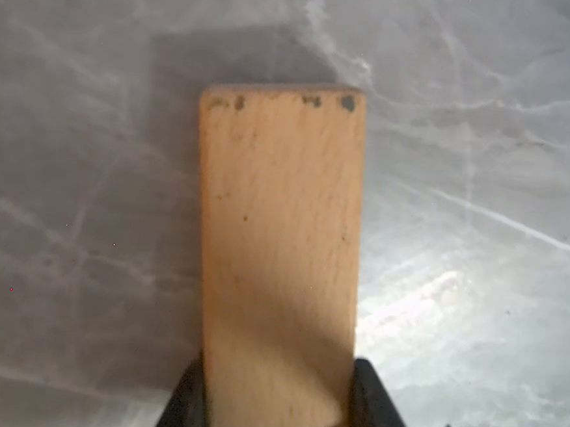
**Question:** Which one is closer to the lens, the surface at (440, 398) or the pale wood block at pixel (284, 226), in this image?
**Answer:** The pale wood block at pixel (284, 226)

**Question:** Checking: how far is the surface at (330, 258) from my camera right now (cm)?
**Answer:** 8.5 cm

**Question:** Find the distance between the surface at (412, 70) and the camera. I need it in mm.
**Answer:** 90 mm

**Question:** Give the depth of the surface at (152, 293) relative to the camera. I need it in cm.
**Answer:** 9.6 cm

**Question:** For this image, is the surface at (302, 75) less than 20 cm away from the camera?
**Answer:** Yes

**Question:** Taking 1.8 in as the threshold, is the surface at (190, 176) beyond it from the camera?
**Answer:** Yes

